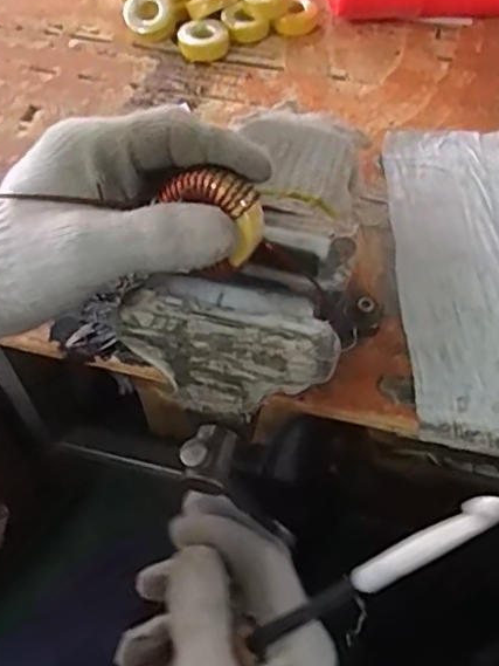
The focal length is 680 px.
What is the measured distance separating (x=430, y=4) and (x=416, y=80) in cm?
10.7

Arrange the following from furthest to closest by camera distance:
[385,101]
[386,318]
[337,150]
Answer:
[385,101] → [386,318] → [337,150]

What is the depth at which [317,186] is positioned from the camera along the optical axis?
38.8cm

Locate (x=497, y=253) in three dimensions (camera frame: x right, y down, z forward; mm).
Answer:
(186, -60, 502)

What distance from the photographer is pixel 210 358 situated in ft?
1.064

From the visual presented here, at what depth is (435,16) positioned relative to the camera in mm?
677

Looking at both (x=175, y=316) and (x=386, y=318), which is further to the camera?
(x=386, y=318)

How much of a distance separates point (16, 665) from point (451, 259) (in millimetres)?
428

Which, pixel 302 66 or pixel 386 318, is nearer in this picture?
pixel 386 318

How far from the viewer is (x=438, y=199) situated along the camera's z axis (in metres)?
0.535

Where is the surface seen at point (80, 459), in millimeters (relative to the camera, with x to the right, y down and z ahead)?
(-281, 207, 1183)

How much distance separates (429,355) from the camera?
45.5 centimetres

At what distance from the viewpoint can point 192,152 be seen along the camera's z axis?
1.038 feet

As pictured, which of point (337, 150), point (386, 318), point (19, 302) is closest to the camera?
point (19, 302)

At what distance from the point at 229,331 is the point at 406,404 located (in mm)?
164

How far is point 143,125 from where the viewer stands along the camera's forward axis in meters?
0.312

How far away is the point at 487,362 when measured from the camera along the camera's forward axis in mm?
449

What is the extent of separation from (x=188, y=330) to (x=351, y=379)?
15.2 cm

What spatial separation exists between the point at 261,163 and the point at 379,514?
0.889m

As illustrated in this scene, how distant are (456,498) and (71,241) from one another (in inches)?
36.21

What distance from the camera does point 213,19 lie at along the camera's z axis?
662mm

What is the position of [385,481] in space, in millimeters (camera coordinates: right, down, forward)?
(214, 231, 1094)

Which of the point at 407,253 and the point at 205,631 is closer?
the point at 205,631
